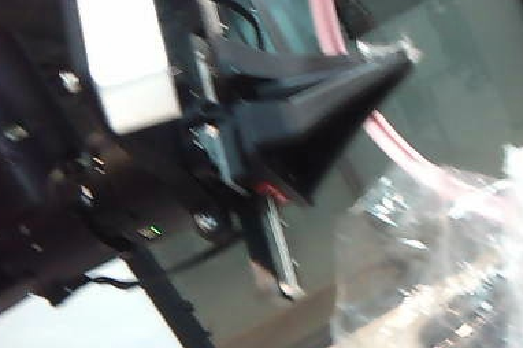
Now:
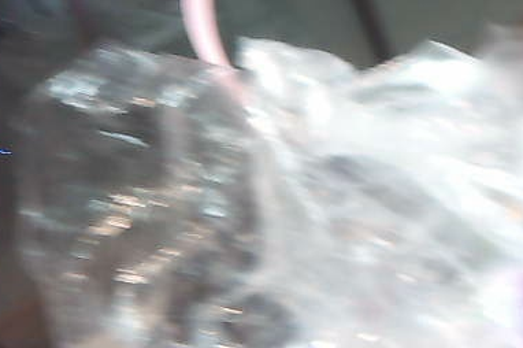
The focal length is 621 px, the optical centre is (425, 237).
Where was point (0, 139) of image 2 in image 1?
hidden
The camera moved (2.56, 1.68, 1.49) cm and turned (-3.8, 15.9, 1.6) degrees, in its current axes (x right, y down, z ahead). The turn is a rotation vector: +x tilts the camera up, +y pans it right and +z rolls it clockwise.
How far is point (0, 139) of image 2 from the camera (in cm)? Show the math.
Match in image 1: hidden, so can't triangulate
Depth ≈ 237.0 cm
